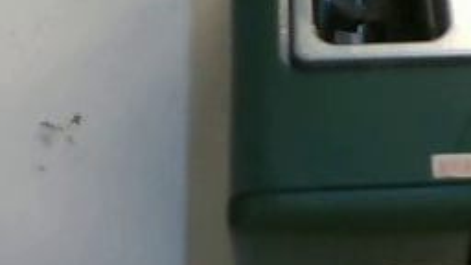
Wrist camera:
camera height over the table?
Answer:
39 centimeters.
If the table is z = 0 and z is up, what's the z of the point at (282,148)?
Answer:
16 centimeters.
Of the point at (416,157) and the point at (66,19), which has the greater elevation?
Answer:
The point at (416,157).
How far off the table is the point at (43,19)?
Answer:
0 centimeters.
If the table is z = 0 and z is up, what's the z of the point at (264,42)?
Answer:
16 centimeters.
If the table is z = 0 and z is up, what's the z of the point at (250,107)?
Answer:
16 centimeters.
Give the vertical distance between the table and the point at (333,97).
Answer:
16 centimeters.
